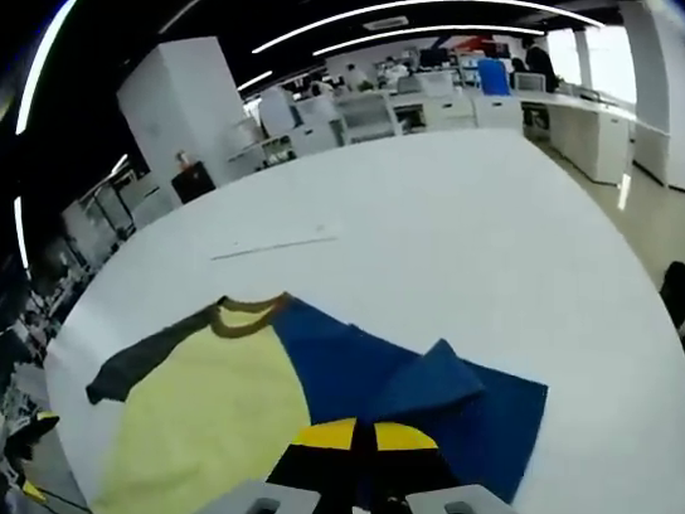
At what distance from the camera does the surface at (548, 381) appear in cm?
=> 15
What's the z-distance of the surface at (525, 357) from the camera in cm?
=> 18
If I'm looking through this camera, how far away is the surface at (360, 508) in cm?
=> 13
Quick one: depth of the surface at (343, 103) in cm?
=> 197
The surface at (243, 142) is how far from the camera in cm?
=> 241
